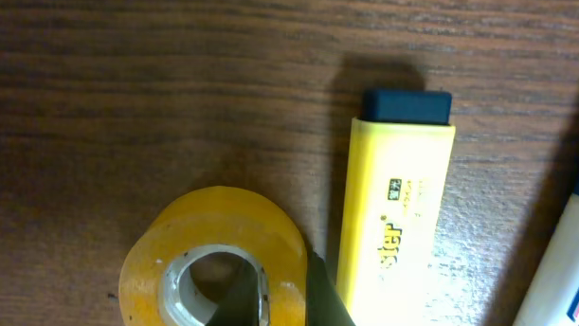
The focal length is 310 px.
[INFO] depth of the surface at [184, 208]: 3.4 in
[INFO] estimated depth of the surface at [302, 141]: 3.6 in
[INFO] depth to the surface at [426, 307]: 4.2 in
[INFO] d(the surface at [426, 307], the surface at [467, 226]): 1.3 in
[INFO] sensor-to-surface at [280, 86] distance: 3.4 in
[INFO] the surface at [161, 163] observed depth: 3.6 in
[INFO] estimated depth of the surface at [467, 226]: 3.9 in
[INFO] the surface at [163, 135] depth estimate: 3.6 in
